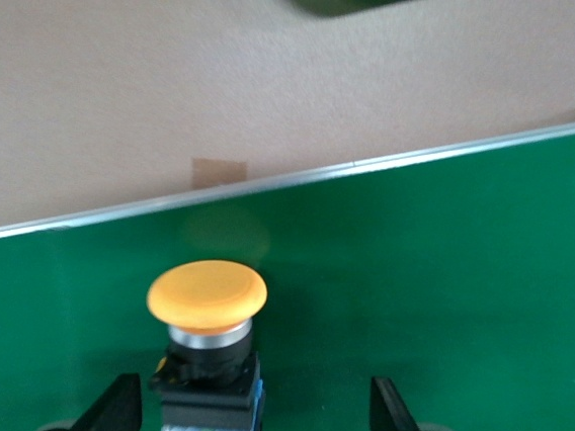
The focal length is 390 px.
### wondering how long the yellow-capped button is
1.6 inches

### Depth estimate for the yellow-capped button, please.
5.3 inches

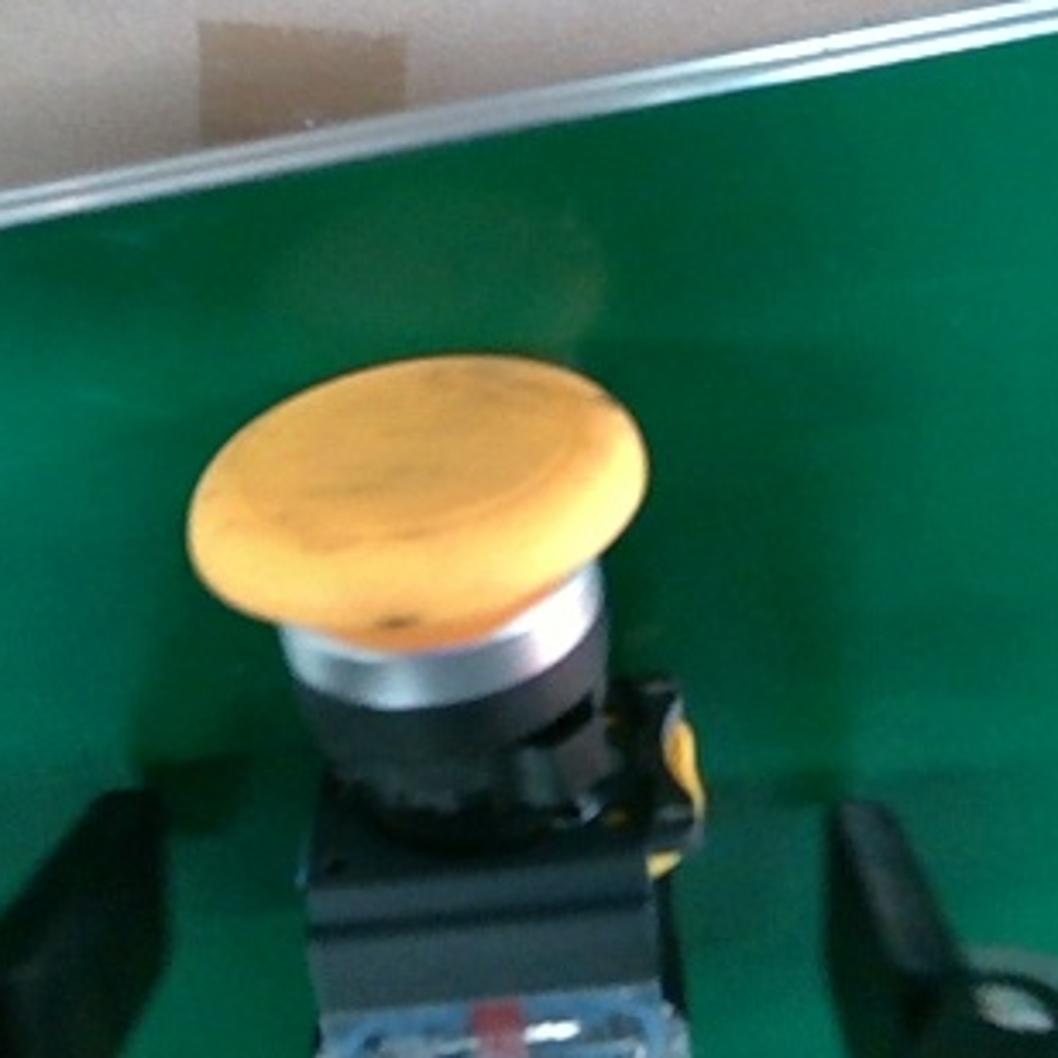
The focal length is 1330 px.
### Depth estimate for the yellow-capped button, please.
4.6 inches

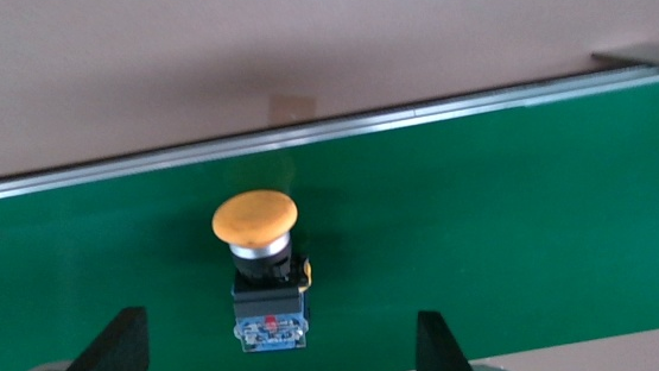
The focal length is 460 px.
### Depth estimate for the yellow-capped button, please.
8.3 inches

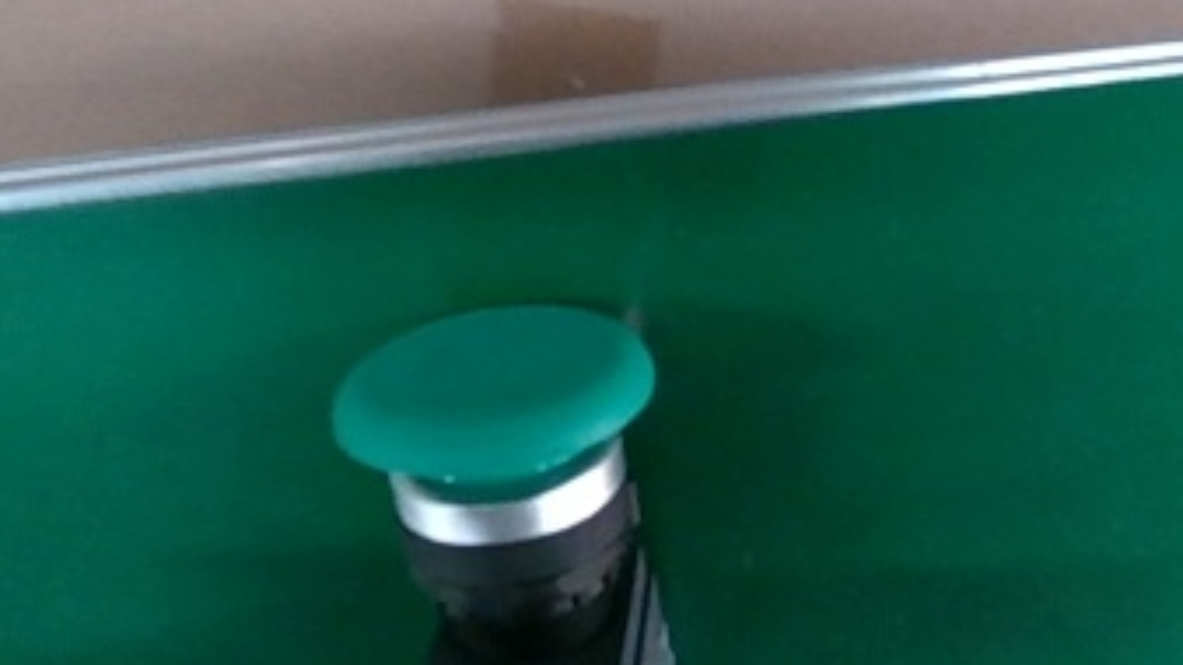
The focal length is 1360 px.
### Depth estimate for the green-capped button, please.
6.5 inches

